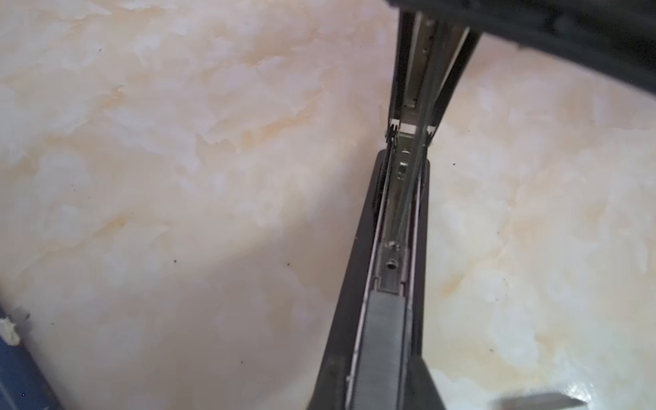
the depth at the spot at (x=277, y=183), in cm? 20.1cm
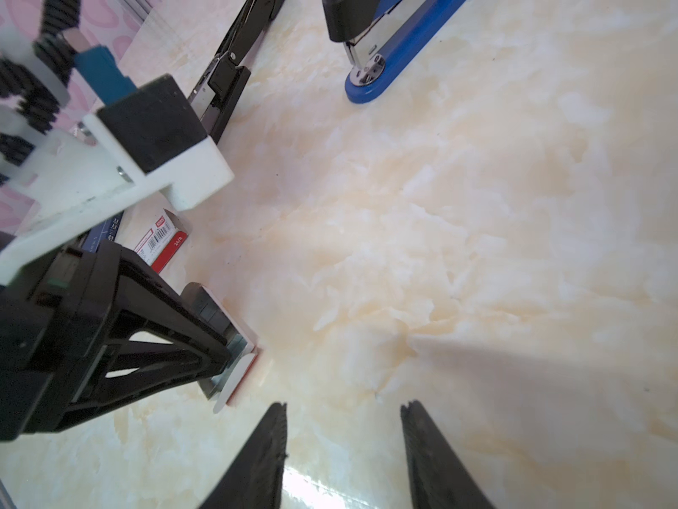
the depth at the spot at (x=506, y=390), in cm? 12.0cm
